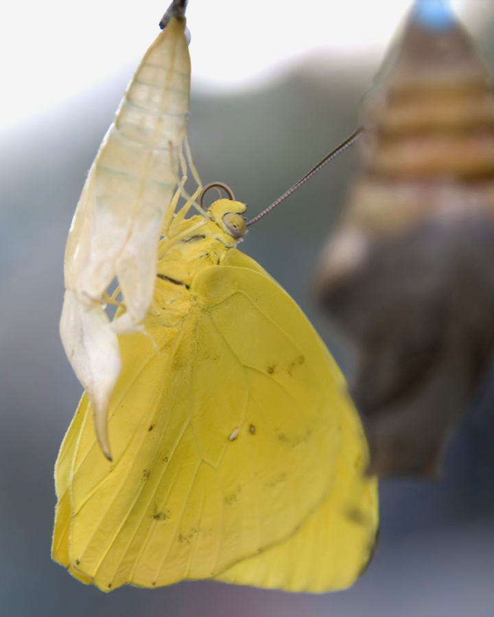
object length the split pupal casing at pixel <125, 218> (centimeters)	3.7
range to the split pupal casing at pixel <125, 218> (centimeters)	6.7
